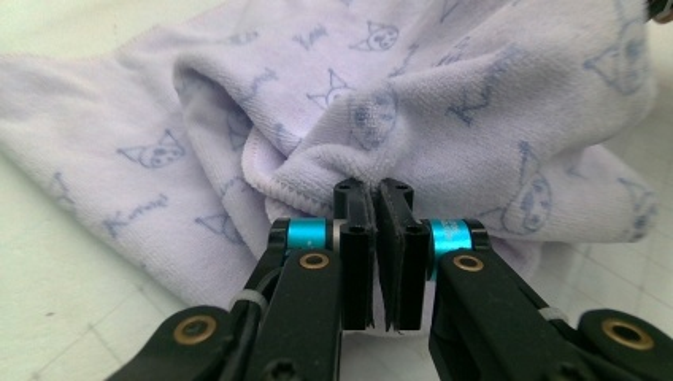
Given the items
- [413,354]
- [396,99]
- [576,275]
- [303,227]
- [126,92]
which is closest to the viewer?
[303,227]

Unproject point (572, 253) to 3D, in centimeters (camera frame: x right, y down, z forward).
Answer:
(11.1, 3.0, 16.1)

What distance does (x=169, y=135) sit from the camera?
0.603 ft

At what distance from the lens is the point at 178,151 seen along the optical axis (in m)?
0.18

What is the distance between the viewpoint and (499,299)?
2.39 inches

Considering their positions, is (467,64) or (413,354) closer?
(467,64)

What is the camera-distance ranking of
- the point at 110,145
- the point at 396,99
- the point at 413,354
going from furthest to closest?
the point at 110,145, the point at 413,354, the point at 396,99

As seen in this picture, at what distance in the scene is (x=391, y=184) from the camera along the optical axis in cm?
10.1

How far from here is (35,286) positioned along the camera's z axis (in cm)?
13.4

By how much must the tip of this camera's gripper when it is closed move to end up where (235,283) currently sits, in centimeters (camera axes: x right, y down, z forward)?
(-5.1, 3.1, 2.8)

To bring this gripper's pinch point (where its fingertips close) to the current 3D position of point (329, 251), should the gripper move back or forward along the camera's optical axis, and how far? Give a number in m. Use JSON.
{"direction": "back", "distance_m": 0.039}

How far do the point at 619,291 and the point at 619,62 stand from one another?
111 millimetres

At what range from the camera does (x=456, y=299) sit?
2.49 inches

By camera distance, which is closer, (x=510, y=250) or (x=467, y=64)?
(x=467, y=64)

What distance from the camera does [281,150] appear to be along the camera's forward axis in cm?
12.4

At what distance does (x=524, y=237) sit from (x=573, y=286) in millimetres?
64

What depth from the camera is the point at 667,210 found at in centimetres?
18.1

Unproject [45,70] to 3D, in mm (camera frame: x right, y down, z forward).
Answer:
(-168, -69, 197)

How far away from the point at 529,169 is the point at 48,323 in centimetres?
17.4

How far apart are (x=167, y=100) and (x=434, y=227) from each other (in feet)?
0.59

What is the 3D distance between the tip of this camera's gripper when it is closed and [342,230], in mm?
35

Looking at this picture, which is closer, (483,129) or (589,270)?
(483,129)

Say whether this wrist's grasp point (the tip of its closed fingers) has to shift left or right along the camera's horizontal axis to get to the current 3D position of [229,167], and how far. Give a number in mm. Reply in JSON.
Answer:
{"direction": "left", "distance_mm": 51}

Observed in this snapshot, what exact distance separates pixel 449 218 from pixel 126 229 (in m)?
0.13

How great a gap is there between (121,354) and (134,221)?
56 millimetres

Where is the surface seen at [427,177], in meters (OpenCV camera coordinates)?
(0.029, -0.004, 0.109)

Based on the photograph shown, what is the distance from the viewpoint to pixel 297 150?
0.12m
